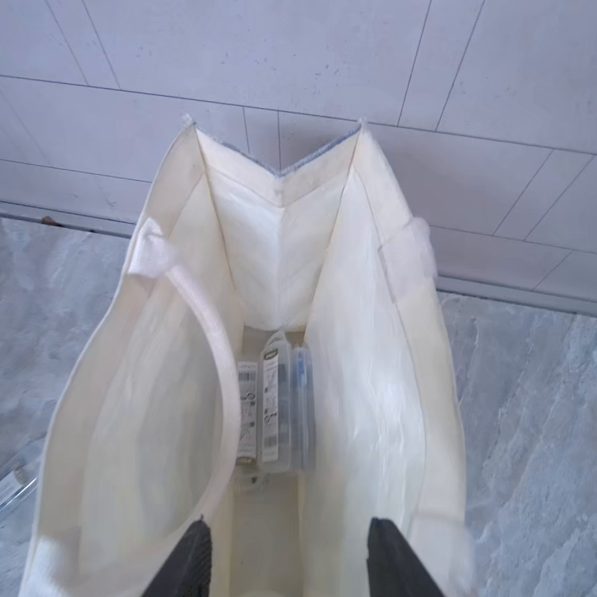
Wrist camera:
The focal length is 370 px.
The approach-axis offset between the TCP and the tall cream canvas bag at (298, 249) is 0.239 m.
